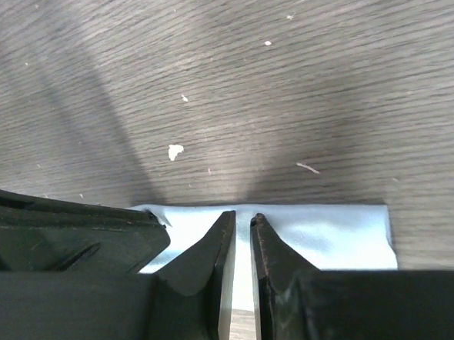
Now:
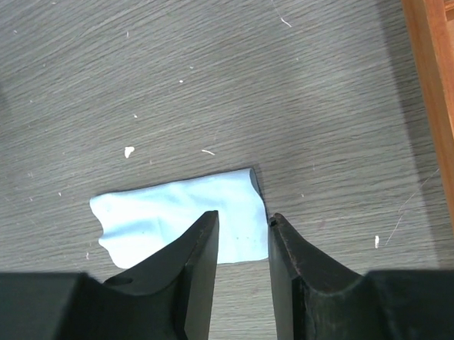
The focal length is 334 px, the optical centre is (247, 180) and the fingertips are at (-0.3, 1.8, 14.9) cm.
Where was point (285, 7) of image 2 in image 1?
out of view
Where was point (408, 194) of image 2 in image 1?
out of view
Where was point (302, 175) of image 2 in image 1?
out of view
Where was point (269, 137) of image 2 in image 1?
[429, 156]
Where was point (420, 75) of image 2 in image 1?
out of view
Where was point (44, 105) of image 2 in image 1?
[45, 70]
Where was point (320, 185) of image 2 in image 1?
out of view
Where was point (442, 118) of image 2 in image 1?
out of view
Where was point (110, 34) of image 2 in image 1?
out of view
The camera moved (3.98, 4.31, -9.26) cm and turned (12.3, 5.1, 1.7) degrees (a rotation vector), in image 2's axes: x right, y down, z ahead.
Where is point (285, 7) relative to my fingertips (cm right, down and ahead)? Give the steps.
Same point in image 1: out of view, so can't triangulate
Depth by eye ≈ 19.4 cm
Right of the camera = (x - centre x) · depth / focal length = (285 - 247) · 19.4 / 334 = 2.2 cm
Down from the camera = (y - centre y) · depth / focal length = (7 - 180) · 19.4 / 334 = -10.0 cm
Offset = (right, down, depth) - fingertips = (2.2, -10.0, 19.4) - (-0.3, 1.8, 14.9) = (2.5, -11.8, 4.5) cm
Between the fingers? no
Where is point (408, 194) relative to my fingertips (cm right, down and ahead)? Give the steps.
Same point in image 1: out of view, so can't triangulate
Depth by eye ≈ 19.6 cm
Right of the camera = (x - centre x) · depth / focal length = (408 - 247) · 19.6 / 334 = 9.4 cm
Down from the camera = (y - centre y) · depth / focal length = (194 - 180) · 19.6 / 334 = 0.8 cm
Offset = (right, down, depth) - fingertips = (9.4, 0.8, 19.6) - (-0.3, 1.8, 14.9) = (9.7, -1.0, 4.7) cm
Between the fingers? no
